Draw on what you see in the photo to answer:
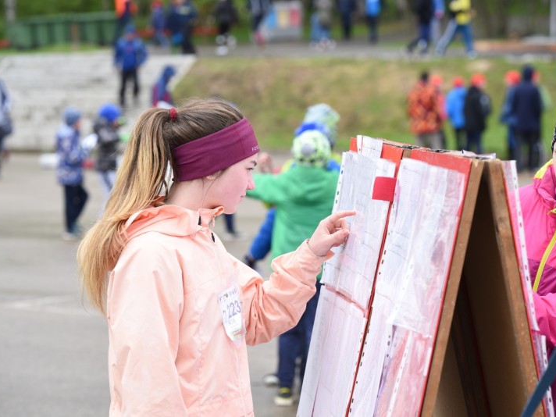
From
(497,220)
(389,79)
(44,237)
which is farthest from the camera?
(389,79)

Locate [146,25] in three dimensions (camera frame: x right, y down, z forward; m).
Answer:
(-6.38, -8.88, 43.59)

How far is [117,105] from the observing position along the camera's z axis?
76.5 ft

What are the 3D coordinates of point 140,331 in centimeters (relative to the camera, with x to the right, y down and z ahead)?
(-39, 35, 255)

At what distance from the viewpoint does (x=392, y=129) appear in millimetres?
21284

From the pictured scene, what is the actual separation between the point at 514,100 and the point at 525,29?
18469 mm

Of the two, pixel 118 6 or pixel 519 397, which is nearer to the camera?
pixel 519 397

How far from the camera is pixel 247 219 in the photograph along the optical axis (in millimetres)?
12781

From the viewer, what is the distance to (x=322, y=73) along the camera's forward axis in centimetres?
2366

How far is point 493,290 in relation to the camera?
2.47 meters

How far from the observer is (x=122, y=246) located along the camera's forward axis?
2.77m

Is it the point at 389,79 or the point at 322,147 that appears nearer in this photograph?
the point at 322,147

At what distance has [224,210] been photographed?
2.98m

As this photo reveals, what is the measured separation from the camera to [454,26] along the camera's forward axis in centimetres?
2344

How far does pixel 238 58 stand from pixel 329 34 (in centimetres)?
520

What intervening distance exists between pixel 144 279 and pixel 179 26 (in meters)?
24.4

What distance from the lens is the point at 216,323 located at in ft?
8.94

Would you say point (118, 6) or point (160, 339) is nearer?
point (160, 339)

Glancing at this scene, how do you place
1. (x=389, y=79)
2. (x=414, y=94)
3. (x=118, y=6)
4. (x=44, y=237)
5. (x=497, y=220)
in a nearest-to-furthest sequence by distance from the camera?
(x=497, y=220) → (x=44, y=237) → (x=414, y=94) → (x=389, y=79) → (x=118, y=6)

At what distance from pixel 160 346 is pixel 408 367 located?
0.70 m

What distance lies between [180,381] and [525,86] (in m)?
14.6

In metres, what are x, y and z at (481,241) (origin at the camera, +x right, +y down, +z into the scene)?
(0.55, 0.09, 2.45)

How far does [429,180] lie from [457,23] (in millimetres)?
21601
